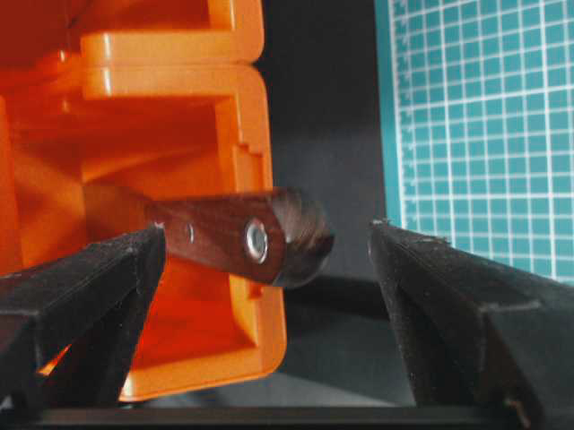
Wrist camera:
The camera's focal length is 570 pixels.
<question>Which one is less deep in the scene, point column 438, row 107 or point column 566, row 221?</question>
<answer>Point column 566, row 221 sits closer.</answer>
<question>What's the length of the vector from point column 438, row 107 to point column 364, row 323 in cm?</question>
<answer>Best guess: 13.9 cm.</answer>
<question>Estimate how far point column 558, row 235 lies from point column 350, row 145 in the physical scene. Use cm.</question>
<answer>About 13.2 cm.</answer>
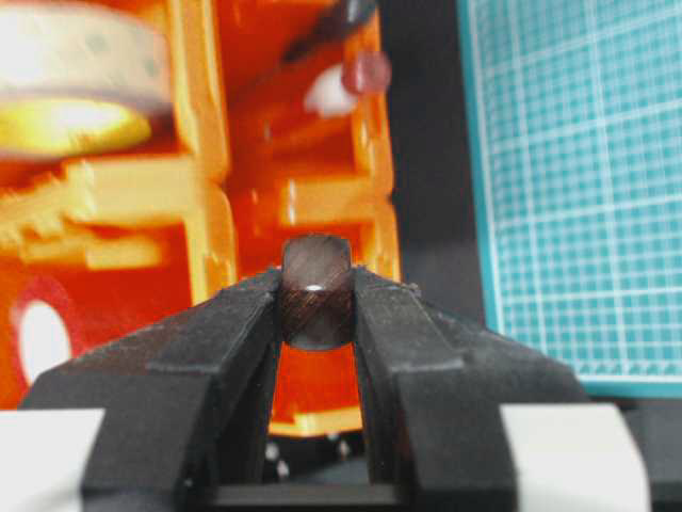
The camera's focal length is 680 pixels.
<question>Which one is less deep in the scene, point column 60, row 350 or point column 596, row 120?</question>
<answer>Point column 60, row 350 sits closer.</answer>
<question>What's the length of the vector from point column 475, row 289 to point column 49, row 24 in cm?</question>
<answer>Best guess: 32.8 cm.</answer>
<question>Estimate how far point column 537, row 169 lies from point column 596, row 120 in the physical scene. Use cm.</question>
<answer>About 4.7 cm.</answer>
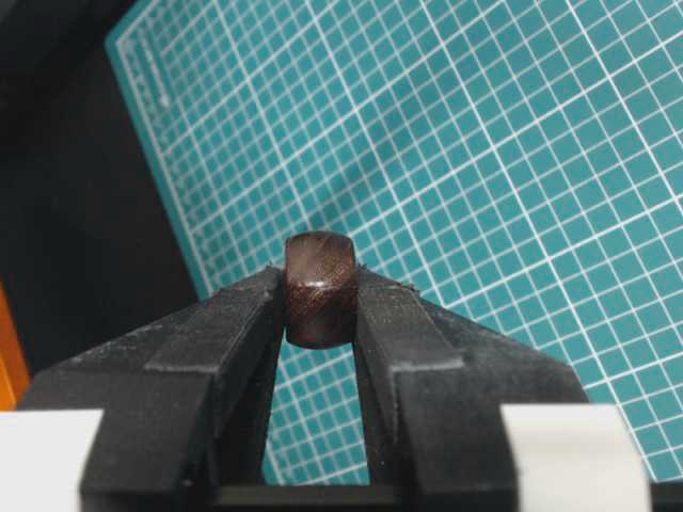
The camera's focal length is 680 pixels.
<question>Which one is less deep in the scene, point column 174, row 202 or point column 232, row 356?</question>
<answer>Point column 232, row 356 sits closer.</answer>
<question>What's the length of the vector from point column 631, row 310 to point column 174, row 202 in cm?</question>
<answer>Best guess: 27.0 cm.</answer>
<question>Estimate how far point column 178, row 324 lies from point column 232, row 356 in the physical scene. Use cm.</question>
<answer>About 1.8 cm.</answer>
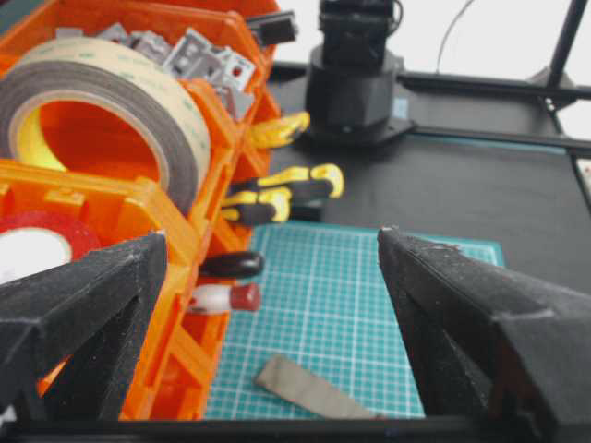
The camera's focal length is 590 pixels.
<question>Which one is less deep in the scene, point column 466, row 62 or point column 78, row 179?</question>
<answer>Point column 78, row 179 sits closer.</answer>
<question>What's the length of the vector from point column 92, row 40 to point column 505, row 25 in cm?</question>
<answer>Best guess: 115.9 cm.</answer>
<question>Estimate how far point column 466, row 62 lies from point column 510, row 35 in the physical scene. Use cm.</question>
<answer>About 10.5 cm.</answer>
